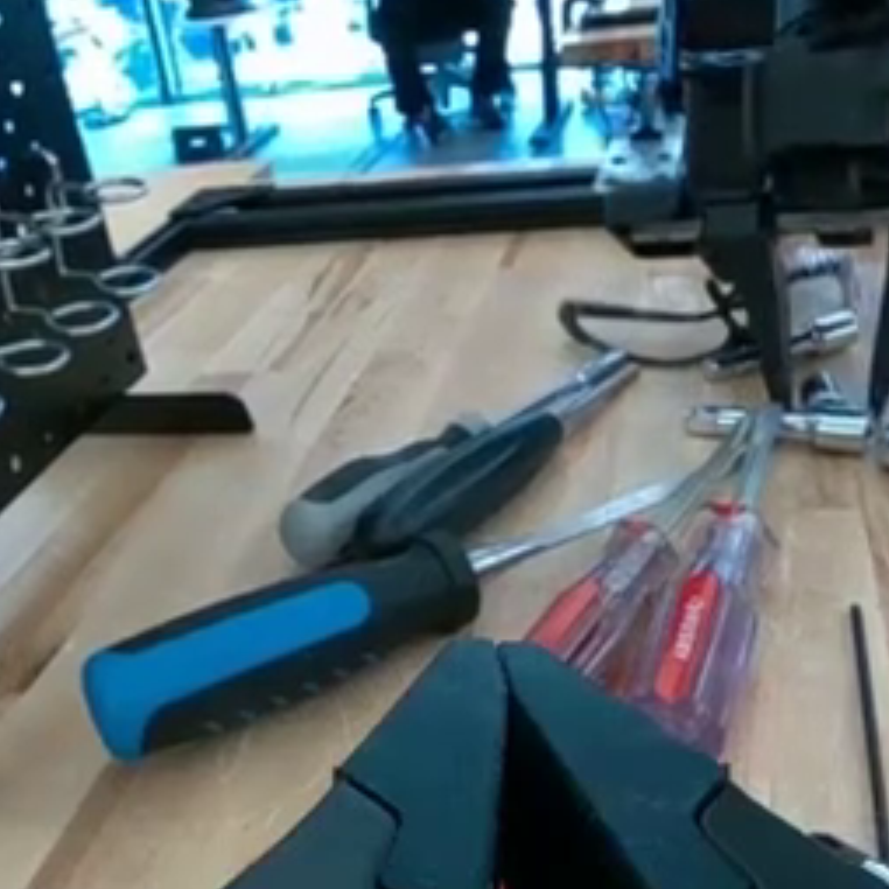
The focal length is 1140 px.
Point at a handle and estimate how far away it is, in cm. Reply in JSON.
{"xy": [236, 659], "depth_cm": 32.9}
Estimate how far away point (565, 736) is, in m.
0.08
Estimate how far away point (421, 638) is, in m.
0.38
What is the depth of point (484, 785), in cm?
7.5
